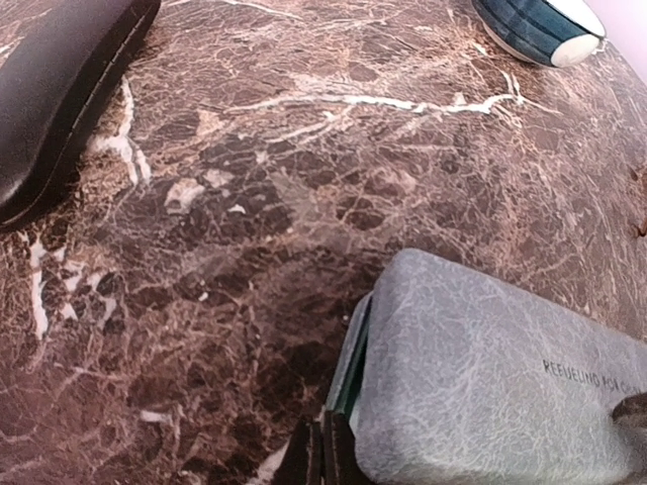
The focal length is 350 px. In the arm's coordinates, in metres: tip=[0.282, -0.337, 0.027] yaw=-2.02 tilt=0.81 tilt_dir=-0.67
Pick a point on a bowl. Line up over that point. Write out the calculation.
Bowl: pixel (547, 32)
Going straight down, the gripper lands at: (323, 427)
Error right in the picture ≈ 0.148 m
Error up in the picture ≈ 0.201 m
Picture right, in the arm's axes = (cos(yaw), sin(yaw)) = (cos(-2.02), sin(-2.02)) = (-0.434, -0.901)
Picture up, in the arm's axes = (-sin(yaw), cos(yaw)) = (0.901, -0.434)
Move = error right × picture right + error up × picture up = 0.148 × (-0.434, -0.901) + 0.201 × (0.901, -0.434) = (0.117, -0.221) m
New position = tip + move = (0.282, -0.337) + (0.117, -0.221) = (0.399, -0.558) m
Length of the move = √(0.117² + (-0.221)²) = 0.250 m
Already lined up (within 0.02 m)? 0.250 ≥ 0.02, so no
